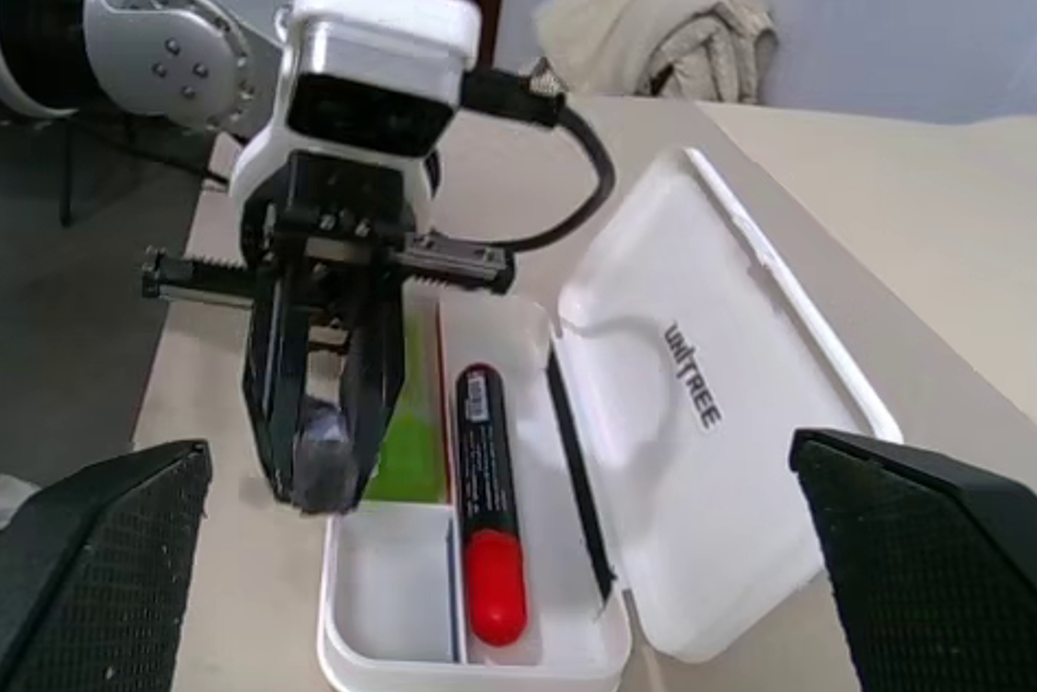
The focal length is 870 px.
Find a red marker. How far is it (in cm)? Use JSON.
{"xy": [495, 570], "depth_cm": 25.9}
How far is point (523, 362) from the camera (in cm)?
36.5
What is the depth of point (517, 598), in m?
0.254
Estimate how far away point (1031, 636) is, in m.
0.064
